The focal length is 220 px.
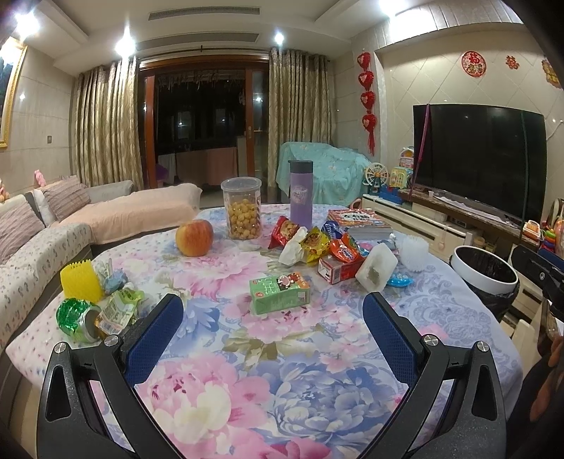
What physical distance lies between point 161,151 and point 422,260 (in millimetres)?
3829

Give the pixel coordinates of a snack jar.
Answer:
(243, 208)

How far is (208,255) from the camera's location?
0.47m

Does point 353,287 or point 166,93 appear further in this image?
point 166,93

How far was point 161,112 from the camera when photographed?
281.2 centimetres

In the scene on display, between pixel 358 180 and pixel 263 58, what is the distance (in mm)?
2026

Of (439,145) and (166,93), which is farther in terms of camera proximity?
(166,93)

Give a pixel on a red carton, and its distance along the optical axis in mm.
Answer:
[338, 270], 341 mm

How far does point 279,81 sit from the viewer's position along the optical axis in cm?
226.3

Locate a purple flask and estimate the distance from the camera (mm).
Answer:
(301, 194), 549 mm

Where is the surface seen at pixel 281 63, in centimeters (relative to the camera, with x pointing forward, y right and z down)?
(216.3, 12.1, -216.5)

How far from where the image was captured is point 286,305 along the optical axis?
0.999ft

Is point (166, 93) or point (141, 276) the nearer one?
point (141, 276)

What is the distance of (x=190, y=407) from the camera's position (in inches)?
5.92

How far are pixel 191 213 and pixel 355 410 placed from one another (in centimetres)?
156.0

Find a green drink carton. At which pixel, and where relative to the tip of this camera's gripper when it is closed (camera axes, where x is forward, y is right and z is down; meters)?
[280, 292], offset (0.168, 0.012, 0.049)

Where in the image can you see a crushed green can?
(75, 319)

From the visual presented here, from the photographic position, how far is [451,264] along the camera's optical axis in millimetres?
367

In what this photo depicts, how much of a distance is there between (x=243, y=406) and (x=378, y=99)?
249.3cm

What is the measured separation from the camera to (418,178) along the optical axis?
1412mm

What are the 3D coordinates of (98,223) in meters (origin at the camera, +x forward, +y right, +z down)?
(1.258, -1.302, -0.067)

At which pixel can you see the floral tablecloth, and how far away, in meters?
(282, 370), 0.203 meters

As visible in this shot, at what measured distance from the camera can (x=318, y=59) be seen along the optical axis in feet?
7.44
